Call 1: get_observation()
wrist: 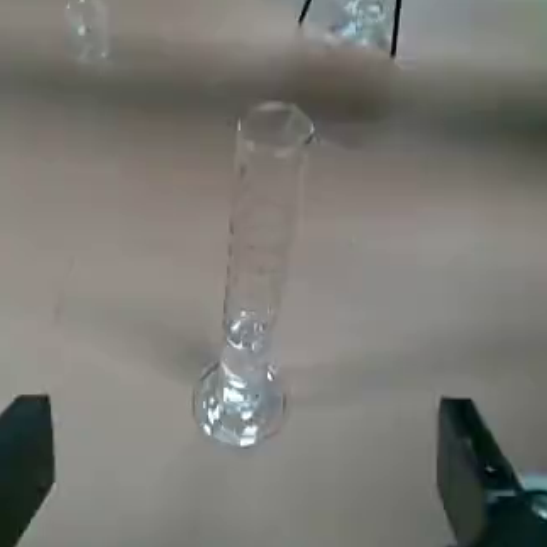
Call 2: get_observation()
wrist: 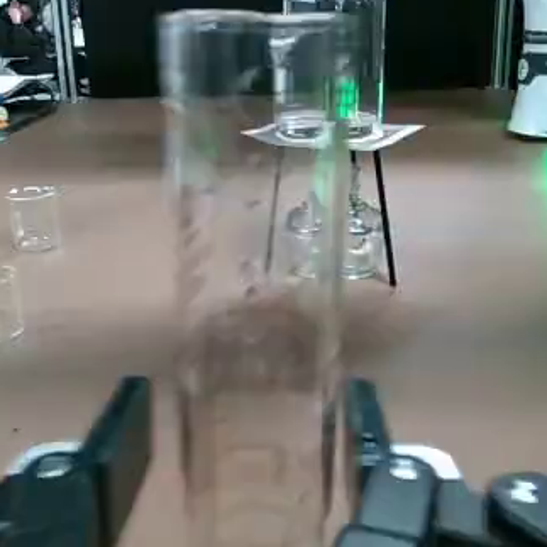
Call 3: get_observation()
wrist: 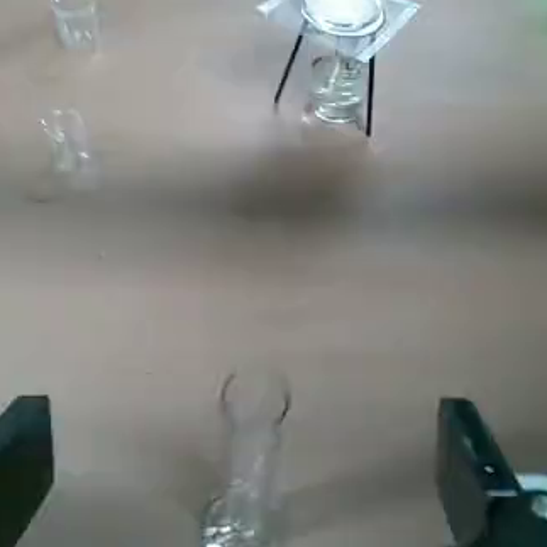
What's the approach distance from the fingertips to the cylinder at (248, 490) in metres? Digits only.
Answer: 0.29
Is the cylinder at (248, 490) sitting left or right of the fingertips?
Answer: left
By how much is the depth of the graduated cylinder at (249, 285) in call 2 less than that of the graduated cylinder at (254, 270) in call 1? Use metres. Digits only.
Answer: 0.21
